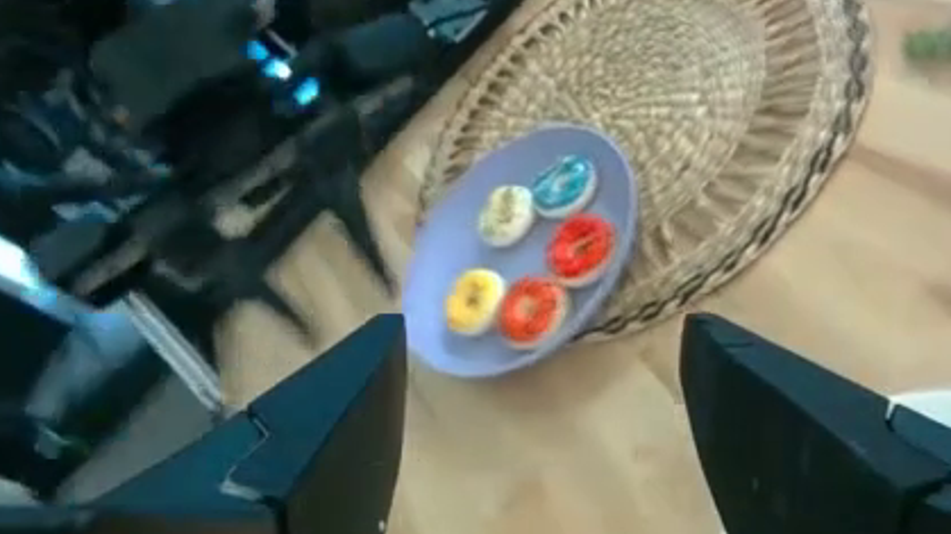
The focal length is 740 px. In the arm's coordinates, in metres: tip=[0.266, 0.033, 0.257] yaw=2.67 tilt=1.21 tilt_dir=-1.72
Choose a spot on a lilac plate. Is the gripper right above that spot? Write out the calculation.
Lilac plate: pixel (448, 335)
Going straight down, the gripper lands: below the picture
Gap right in the picture ≈ -0.255 m
Gap up in the picture ≈ 0.237 m
Picture right, in the arm's axes = (cos(yaw), sin(yaw)) = (cos(2.67), sin(2.67)) = (-0.891, 0.454)
Picture up, in the arm's axes = (-sin(yaw), cos(yaw)) = (-0.454, -0.891)
Move = gap right * picture right + gap up * picture up = -0.255 * (-0.891, 0.454) + 0.237 * (-0.454, -0.891) = (0.120, -0.327) m
New position = tip + move = (0.266, 0.033) + (0.120, -0.327) = (0.386, -0.294) m
Length of the move = sqrt(0.120^2 + (-0.327)^2) = 0.348 m
Lined up (within 0.02 m)? 0.348 >= 0.02, so no
